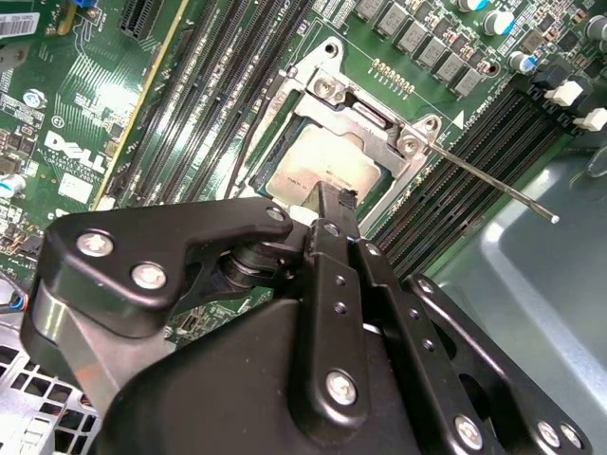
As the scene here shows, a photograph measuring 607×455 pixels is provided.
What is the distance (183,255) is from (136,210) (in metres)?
0.02

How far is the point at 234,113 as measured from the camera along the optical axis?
6.31 inches

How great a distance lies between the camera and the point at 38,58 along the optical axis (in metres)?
0.15

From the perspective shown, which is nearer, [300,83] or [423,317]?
[423,317]

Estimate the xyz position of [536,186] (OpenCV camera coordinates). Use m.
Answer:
(0.117, -0.020, 0.186)

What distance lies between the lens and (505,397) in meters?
0.09

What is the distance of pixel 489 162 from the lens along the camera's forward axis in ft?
0.59

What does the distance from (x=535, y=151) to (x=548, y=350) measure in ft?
0.29

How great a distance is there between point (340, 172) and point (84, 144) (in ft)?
0.38

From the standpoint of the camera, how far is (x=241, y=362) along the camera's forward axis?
0.07m

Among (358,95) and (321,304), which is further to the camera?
(358,95)

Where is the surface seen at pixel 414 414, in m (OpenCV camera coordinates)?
(0.022, 0.037, 0.072)

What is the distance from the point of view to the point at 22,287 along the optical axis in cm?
18.7

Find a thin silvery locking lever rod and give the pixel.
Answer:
[493, 183]

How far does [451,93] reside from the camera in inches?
6.38

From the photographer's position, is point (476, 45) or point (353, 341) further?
point (476, 45)

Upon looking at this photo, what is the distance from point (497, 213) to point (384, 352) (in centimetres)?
14.1

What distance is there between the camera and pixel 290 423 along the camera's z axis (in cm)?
6.1
